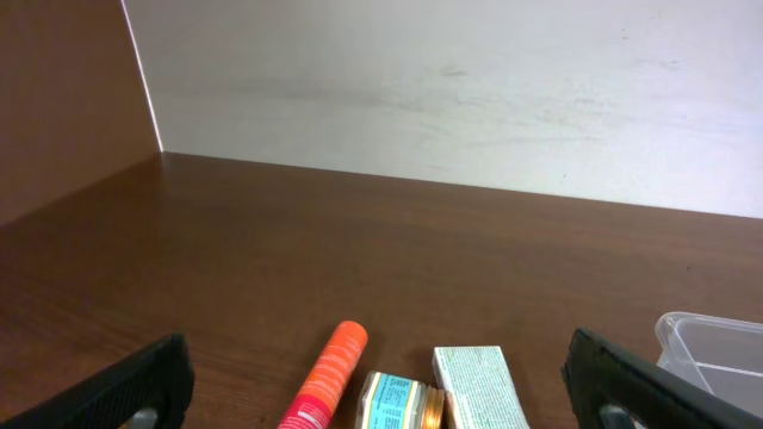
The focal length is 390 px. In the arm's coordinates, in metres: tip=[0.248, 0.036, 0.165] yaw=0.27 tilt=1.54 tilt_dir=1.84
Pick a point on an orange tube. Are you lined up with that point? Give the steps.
Orange tube: at (316, 400)
Going straight down, the gripper lands: below the picture
Offset right in the picture ≈ -0.037 m
Offset up in the picture ≈ 0.093 m
Picture right, in the arm's axes = (cos(yaw), sin(yaw)) = (cos(0.27), sin(0.27)) = (0.964, 0.267)
Picture up, in the arm's axes = (-sin(yaw), cos(yaw)) = (-0.267, 0.964)
Move = offset right × picture right + offset up × picture up = -0.037 × (0.964, 0.267) + 0.093 × (-0.267, 0.964) = (-0.060, 0.080) m
Goal = tip + move = (0.248, 0.036) + (-0.060, 0.080) = (0.188, 0.116) m
Length of the move = √((-0.060)² + 0.080²) = 0.100 m
Lined up (within 0.02 m)? 0.100 ≥ 0.02, so no
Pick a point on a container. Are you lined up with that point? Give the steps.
Container: at (711, 344)
Going straight down, the gripper lands: below the picture
Offset right in the picture ≈ 0.241 m
Offset up in the picture ≈ 0.133 m
Picture right, in the arm's axes = (cos(yaw), sin(yaw)) = (cos(0.27), sin(0.27)) = (0.964, 0.267)
Picture up, in the arm's axes = (-sin(yaw), cos(yaw)) = (-0.267, 0.964)
Move = offset right × picture right + offset up × picture up = 0.241 × (0.964, 0.267) + 0.133 × (-0.267, 0.964) = (0.197, 0.193) m
Goal = tip + move = (0.248, 0.036) + (0.197, 0.193) = (0.445, 0.229) m
Length of the move = √(0.197² + 0.193²) = 0.276 m
Lined up (within 0.02 m)? 0.276 ≥ 0.02, so no
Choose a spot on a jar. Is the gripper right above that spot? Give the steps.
Jar: at (401, 404)
Going straight down, the gripper lands: below the picture
Offset right in the picture ≈ 0.017 m
Offset up in the picture ≈ 0.087 m
Picture right, in the arm's axes = (cos(yaw), sin(yaw)) = (cos(0.27), sin(0.27)) = (0.964, 0.267)
Picture up, in the arm's axes = (-sin(yaw), cos(yaw)) = (-0.267, 0.964)
Move = offset right × picture right + offset up × picture up = 0.017 × (0.964, 0.267) + 0.087 × (-0.267, 0.964) = (-0.007, 0.088) m
Goal = tip + move = (0.248, 0.036) + (-0.007, 0.088) = (0.241, 0.124) m
Length of the move = √((-0.007)² + 0.088²) = 0.088 m
Lined up (within 0.02 m)? 0.088 ≥ 0.02, so no
